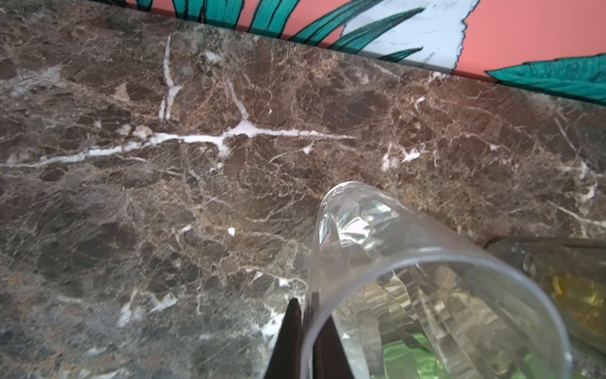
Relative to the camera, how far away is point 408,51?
0.774ft

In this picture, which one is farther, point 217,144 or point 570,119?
point 570,119

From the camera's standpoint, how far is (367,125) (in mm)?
225

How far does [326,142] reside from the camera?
21.9 centimetres

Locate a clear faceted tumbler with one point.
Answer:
(412, 281)

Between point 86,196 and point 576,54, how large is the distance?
1.513ft

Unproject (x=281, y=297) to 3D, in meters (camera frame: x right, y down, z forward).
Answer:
(-0.019, 0.086, 0.209)

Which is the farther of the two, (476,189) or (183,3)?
(476,189)

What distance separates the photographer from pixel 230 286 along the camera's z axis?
20.3 cm

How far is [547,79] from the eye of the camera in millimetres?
261

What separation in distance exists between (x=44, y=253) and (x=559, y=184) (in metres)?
0.488

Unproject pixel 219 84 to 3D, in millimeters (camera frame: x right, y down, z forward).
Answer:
(-75, -89, 207)

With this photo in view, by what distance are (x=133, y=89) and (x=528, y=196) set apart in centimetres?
39.9

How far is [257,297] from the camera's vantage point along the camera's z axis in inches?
8.11

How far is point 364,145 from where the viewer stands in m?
0.224

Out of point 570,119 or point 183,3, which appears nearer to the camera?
point 183,3

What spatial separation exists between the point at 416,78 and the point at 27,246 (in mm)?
361

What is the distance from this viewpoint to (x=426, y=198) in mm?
231
